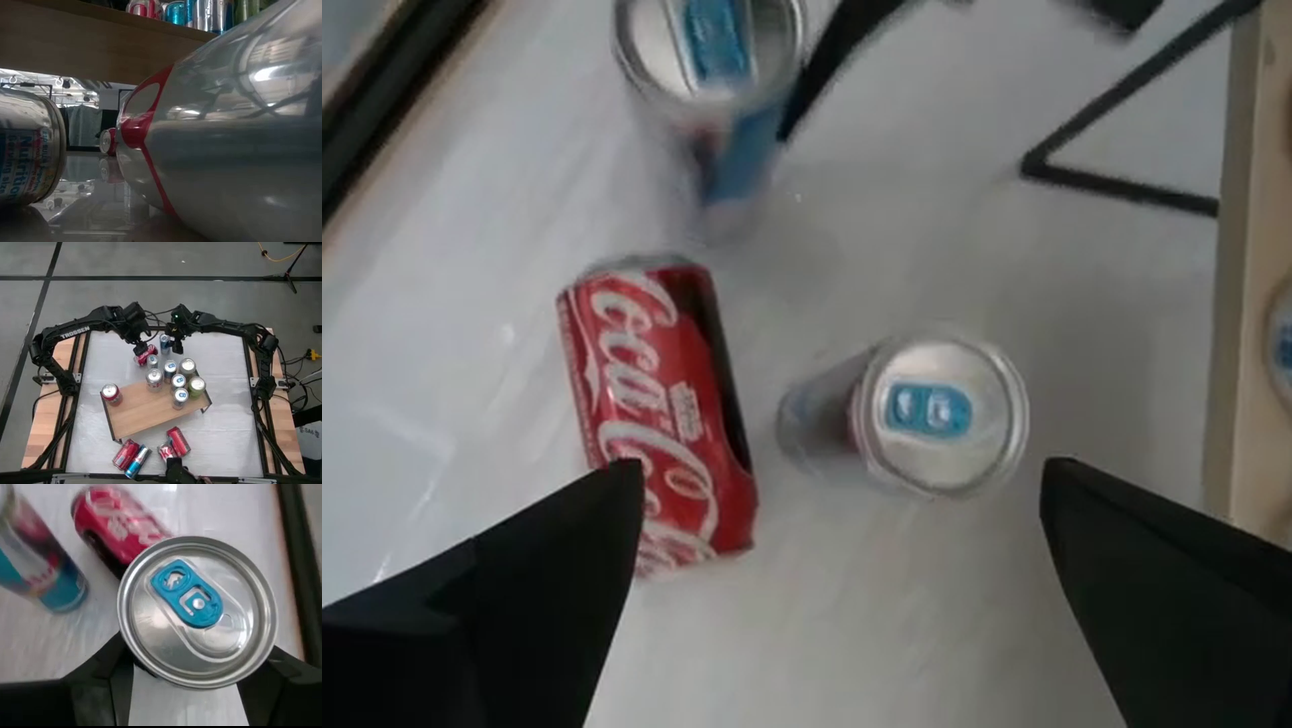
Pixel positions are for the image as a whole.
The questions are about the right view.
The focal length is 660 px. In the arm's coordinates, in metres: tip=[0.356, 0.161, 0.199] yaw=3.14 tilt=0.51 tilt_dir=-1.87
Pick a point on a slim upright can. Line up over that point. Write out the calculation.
Slim upright can: pixel (927, 412)
Going straight down, the gripper lands at: (743, 470)
Error right in the image ≈ 0.045 m
Error up in the image ≈ 0.017 m
Image right, in the arm's axes = (cos(yaw), sin(yaw)) = (cos(3.14), sin(3.14)) = (-1.000, 0.002)
Image up, in the arm's axes = (-sin(yaw), cos(yaw)) = (-0.002, -1.000)
Move = error right * image right + error up * image up = 0.045 * (-1.000, 0.002) + 0.017 * (-0.002, -1.000) = (-0.045, -0.017) m
Target = tip + move = (0.356, 0.161) + (-0.045, -0.017) = (0.311, 0.144) m
Length of the move = sqrt((-0.045)^2 + (-0.017)^2) = 0.048 m
Lined up to begin with (within 0.02 m)? 0.048 >= 0.02, so no
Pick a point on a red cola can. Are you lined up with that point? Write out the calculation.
Red cola can: pixel (654, 412)
Going straight down, the gripper lands at: (743, 470)
Error right in the image ≈ -0.034 m
Error up in the image ≈ 0.022 m
Image right, in the arm's axes = (cos(yaw), sin(yaw)) = (cos(3.14), sin(3.14)) = (-1.000, 0.002)
Image up, in the arm's axes = (-sin(yaw), cos(yaw)) = (-0.002, -1.000)
Move = error right * image right + error up * image up = -0.034 * (-1.000, 0.002) + 0.022 * (-0.002, -1.000) = (0.034, -0.022) m
Target = tip + move = (0.356, 0.161) + (0.034, -0.022) = (0.390, 0.139) m
Length of the move = sqrt(0.034^2 + (-0.022)^2) = 0.040 m
Lined up (within 0.02 m)? 0.040 >= 0.02, so no
